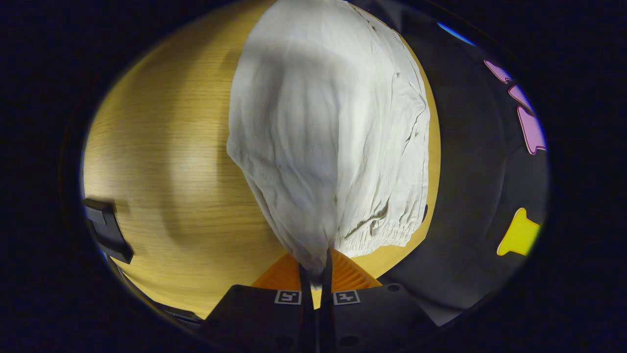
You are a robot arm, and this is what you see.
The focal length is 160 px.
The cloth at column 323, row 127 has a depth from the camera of 12.6 cm.
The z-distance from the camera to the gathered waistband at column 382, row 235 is 19.9 cm.
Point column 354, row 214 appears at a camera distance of 16.7 cm.
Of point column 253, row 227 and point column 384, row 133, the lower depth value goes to point column 253, row 227.
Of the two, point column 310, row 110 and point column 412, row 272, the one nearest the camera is point column 310, row 110.
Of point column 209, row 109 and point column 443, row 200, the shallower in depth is point column 209, row 109.
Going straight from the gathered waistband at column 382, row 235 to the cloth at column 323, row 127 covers 18.3 cm.
